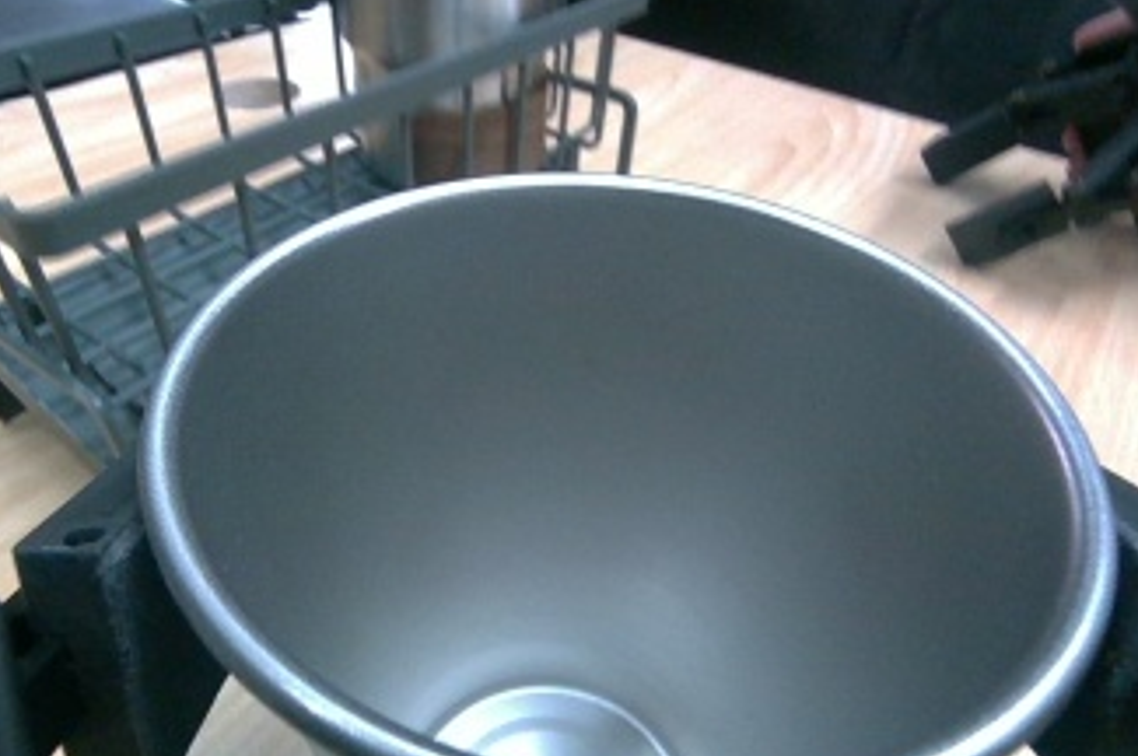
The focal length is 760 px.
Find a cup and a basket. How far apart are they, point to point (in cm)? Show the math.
Cup: at (614, 516), depth: about 13.6 cm
Basket: at (36, 215), depth: about 13.3 cm
Gap in the image plane: about 11.5 cm
Depth gap = 13.6 - 13.3 = 0.3 cm
Straight-line distance = sqrt(gap in the image plane^2 + depth gap^2) = sqrt(11.5^2 + 0.3^2) = 11.5 cm
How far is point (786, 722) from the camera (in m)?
0.10
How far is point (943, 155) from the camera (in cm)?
38.7
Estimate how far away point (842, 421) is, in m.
0.10
